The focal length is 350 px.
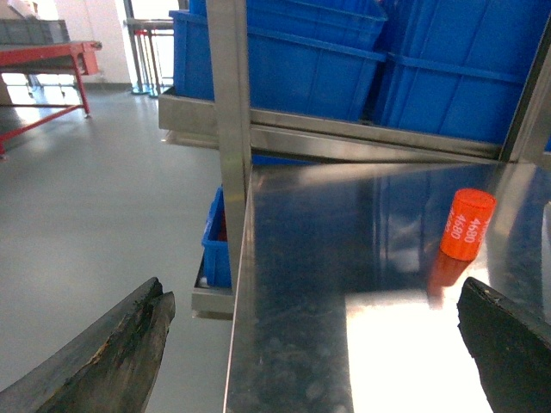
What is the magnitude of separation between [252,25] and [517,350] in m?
0.792

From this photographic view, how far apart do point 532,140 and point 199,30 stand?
73.5 centimetres

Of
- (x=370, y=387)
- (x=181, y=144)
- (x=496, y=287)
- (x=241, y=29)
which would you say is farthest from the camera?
(x=181, y=144)

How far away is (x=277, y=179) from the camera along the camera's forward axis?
0.661 meters

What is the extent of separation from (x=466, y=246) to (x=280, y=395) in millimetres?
300

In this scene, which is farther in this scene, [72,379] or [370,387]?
[370,387]

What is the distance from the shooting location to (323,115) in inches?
32.77

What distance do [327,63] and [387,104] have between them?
0.165 metres

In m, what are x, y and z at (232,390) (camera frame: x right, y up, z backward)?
(-0.041, -0.147, -0.286)

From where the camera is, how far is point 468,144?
78.2 cm

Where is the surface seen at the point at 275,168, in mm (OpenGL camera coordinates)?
(-12, 91, -706)

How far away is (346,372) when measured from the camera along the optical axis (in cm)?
30.2

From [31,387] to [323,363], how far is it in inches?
11.12

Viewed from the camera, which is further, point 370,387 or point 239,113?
point 239,113

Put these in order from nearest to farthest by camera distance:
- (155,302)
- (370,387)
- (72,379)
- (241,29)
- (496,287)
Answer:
(72,379)
(155,302)
(370,387)
(496,287)
(241,29)

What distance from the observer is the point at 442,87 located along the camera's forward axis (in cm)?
75.1

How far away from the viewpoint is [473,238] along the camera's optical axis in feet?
1.409

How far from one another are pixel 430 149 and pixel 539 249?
0.365 metres

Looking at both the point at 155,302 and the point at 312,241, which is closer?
the point at 155,302

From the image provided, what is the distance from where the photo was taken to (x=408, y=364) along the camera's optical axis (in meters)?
0.311

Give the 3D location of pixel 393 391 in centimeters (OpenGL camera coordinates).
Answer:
(9.3, -15.0, -28.9)

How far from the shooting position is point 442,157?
755 mm

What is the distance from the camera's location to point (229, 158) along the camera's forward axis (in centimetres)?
72.0
